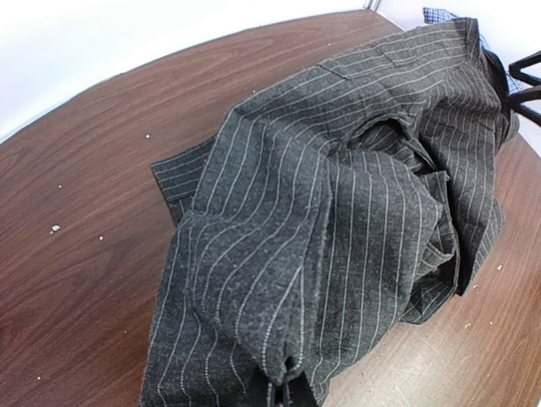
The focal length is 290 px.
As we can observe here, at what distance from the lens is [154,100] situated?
323 mm

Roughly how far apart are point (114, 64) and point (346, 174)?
14.22 inches

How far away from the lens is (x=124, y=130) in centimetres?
29.6

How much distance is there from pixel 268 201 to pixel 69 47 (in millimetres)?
338

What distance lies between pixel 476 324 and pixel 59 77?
59.0 centimetres

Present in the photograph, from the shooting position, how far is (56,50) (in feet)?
0.877

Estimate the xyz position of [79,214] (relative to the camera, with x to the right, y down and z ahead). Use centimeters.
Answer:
(-18.6, 0.9, 24.2)

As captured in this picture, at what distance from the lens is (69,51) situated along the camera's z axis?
0.926ft

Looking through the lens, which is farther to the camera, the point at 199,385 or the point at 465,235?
the point at 465,235

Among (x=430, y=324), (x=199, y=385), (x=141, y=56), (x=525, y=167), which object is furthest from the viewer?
(x=525, y=167)

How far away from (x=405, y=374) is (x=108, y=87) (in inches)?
18.54

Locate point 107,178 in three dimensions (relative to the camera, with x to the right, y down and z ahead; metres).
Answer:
(-0.166, -0.026, 0.265)

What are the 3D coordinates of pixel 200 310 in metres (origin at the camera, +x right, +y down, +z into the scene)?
(-0.035, 0.053, 0.134)

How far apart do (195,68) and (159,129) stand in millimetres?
118

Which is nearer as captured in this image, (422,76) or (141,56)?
(422,76)

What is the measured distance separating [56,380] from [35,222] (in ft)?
0.506

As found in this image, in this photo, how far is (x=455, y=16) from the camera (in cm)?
40.1

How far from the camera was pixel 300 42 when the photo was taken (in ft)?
1.412

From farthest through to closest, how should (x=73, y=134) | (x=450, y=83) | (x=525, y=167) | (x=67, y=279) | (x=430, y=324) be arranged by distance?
(x=525, y=167) > (x=73, y=134) > (x=450, y=83) > (x=430, y=324) > (x=67, y=279)

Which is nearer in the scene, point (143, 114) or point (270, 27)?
point (143, 114)

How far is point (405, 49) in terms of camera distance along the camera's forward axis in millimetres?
253

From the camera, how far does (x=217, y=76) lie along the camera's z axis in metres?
0.357

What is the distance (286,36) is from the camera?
434 millimetres
